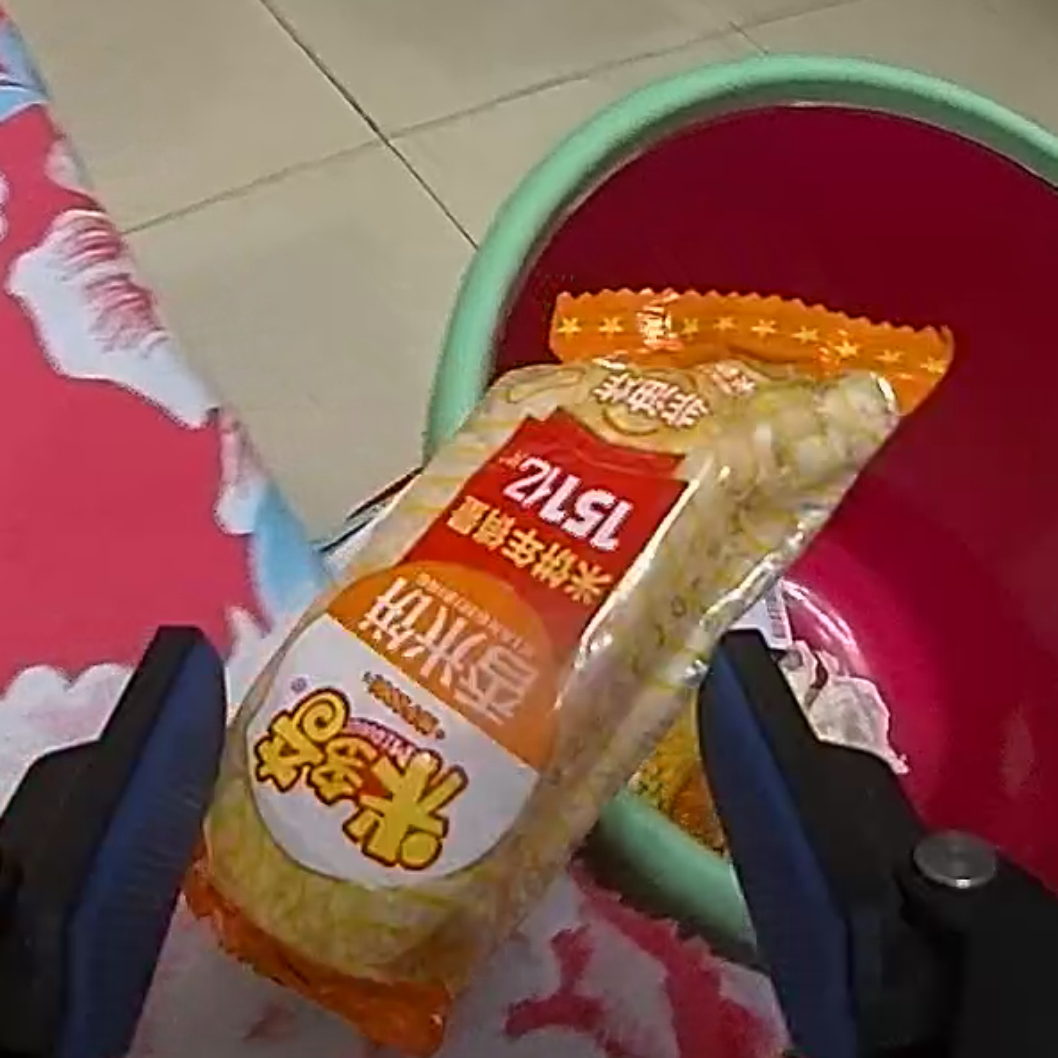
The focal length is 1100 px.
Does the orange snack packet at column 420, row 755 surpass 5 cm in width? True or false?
false
